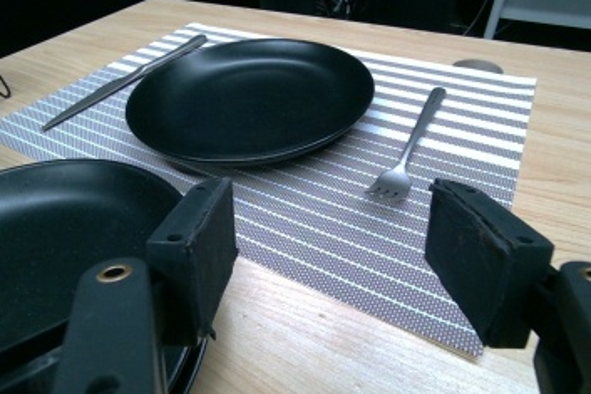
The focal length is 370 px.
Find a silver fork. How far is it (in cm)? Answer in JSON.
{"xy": [390, 188], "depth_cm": 24.8}
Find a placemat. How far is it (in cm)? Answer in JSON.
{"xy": [335, 238], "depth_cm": 22.3}
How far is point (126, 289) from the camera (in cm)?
6.3
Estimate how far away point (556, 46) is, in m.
1.72
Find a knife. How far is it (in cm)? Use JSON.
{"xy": [109, 88], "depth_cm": 38.3}
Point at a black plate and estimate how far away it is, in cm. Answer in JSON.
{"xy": [250, 103], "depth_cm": 33.1}
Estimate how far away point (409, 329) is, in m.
0.18
